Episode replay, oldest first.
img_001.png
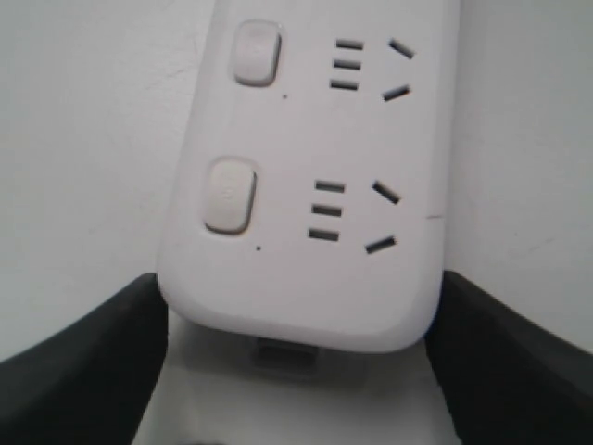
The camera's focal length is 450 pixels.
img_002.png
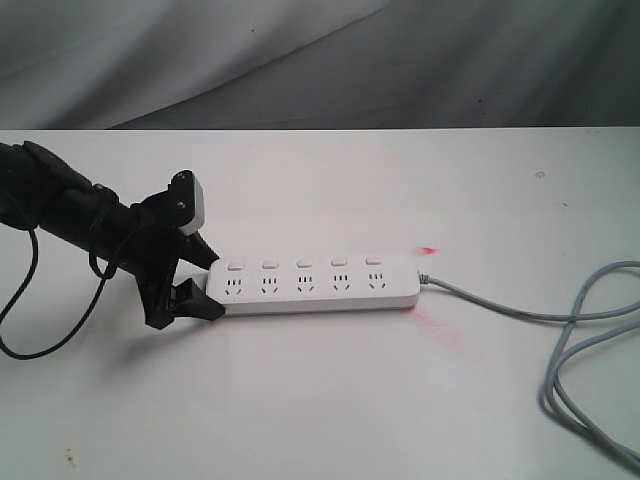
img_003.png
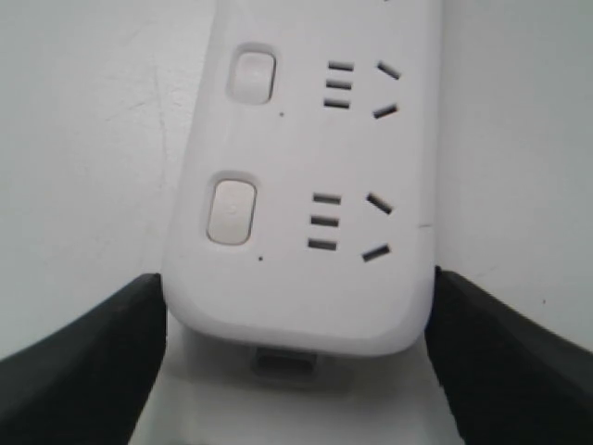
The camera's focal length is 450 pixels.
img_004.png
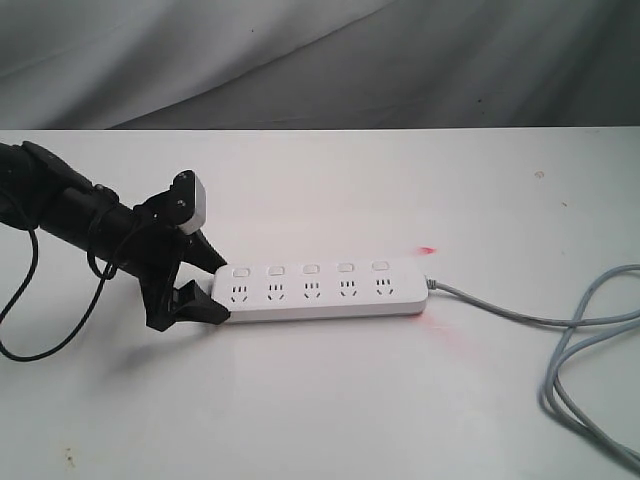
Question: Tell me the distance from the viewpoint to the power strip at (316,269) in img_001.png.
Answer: 10.3 centimetres

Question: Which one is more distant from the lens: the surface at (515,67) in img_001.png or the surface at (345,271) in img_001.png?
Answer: The surface at (515,67) in img_001.png

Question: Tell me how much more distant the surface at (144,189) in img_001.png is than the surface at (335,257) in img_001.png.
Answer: 4.3 centimetres

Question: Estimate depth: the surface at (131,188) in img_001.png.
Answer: 14.6 centimetres

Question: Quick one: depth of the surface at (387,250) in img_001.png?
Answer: 10.4 centimetres

